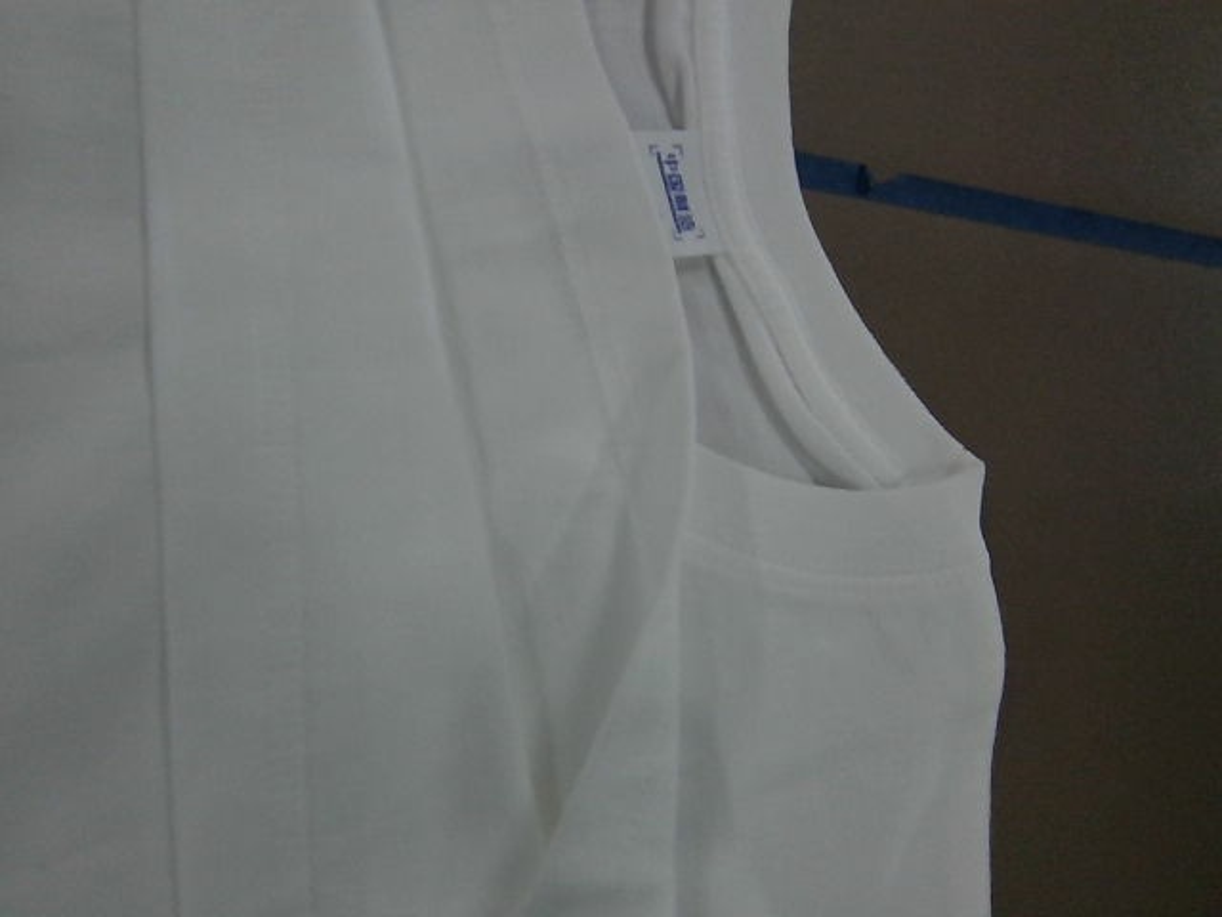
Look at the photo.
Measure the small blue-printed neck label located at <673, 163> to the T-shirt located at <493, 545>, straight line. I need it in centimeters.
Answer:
10 centimeters
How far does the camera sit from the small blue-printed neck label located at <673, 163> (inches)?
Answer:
8 inches
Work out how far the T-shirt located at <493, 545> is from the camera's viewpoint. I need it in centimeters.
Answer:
18 centimeters
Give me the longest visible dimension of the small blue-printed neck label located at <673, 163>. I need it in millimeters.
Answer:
31 millimeters
